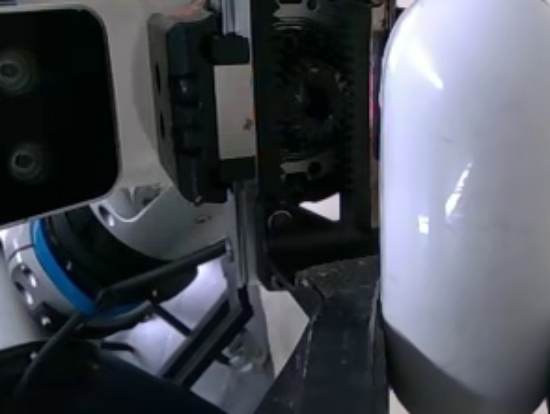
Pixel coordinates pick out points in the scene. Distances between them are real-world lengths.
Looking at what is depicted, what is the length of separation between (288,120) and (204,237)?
5.62 inches

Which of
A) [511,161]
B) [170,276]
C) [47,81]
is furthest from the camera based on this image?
[170,276]

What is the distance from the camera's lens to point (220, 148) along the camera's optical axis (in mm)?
153

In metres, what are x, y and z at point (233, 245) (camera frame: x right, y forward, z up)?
(-0.009, 0.170, -0.009)

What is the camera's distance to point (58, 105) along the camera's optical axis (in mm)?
152

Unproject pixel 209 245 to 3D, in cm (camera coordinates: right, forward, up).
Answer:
(-2.5, 29.5, -1.5)

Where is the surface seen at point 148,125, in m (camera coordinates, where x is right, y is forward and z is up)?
(-0.027, 0.166, 0.018)

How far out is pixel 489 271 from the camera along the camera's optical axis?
0.070 meters

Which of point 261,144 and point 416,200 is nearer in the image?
point 416,200

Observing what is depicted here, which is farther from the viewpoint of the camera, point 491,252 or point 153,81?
point 153,81

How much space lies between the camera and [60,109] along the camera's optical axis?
0.153 meters

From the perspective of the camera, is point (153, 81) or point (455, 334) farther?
point (153, 81)

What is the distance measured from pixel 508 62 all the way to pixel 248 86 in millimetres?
87

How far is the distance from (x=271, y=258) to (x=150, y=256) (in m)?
0.142

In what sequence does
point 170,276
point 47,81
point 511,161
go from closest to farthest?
point 511,161, point 47,81, point 170,276

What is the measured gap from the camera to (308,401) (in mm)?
67

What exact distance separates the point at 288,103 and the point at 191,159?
0.023 m

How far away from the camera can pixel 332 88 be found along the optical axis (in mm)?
155

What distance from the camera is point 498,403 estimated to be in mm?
74

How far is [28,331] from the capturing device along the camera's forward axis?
0.325 metres

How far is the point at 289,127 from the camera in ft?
0.509

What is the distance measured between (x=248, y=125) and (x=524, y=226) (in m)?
0.089
